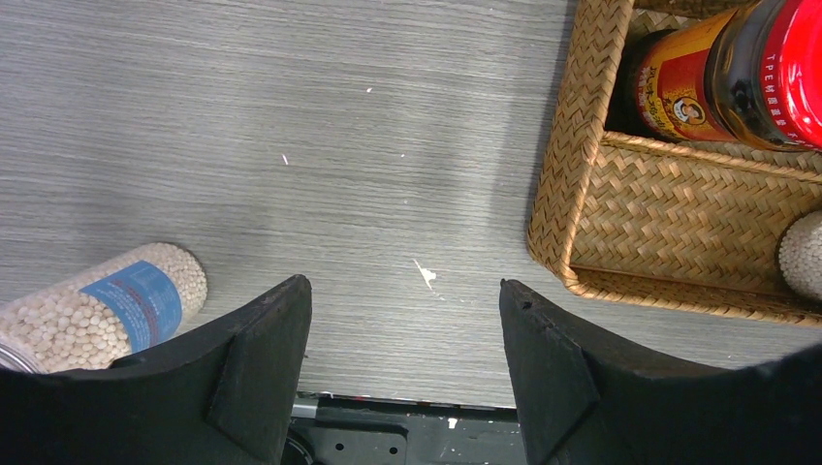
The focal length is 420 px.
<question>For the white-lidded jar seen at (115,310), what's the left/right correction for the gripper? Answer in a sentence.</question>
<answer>Taken left-right from the claw, the white-lidded jar seen at (115,310) is located 0.138 m to the left.</answer>
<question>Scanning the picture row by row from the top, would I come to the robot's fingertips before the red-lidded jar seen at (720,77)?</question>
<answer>No.</answer>
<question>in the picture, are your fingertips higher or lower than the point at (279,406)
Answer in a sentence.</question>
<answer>In the picture, the fingertips appear higher than the point at (279,406).</answer>
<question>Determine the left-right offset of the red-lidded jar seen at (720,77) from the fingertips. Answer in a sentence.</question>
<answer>The horizontal offset in the image from the tool tip to the red-lidded jar seen at (720,77) is 0.123 m to the right.</answer>
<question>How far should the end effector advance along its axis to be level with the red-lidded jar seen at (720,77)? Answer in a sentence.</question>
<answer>Ignoring sideways offset, the red-lidded jar seen at (720,77) is ahead of the fingertips along the approach axis by 0.067 m.</answer>
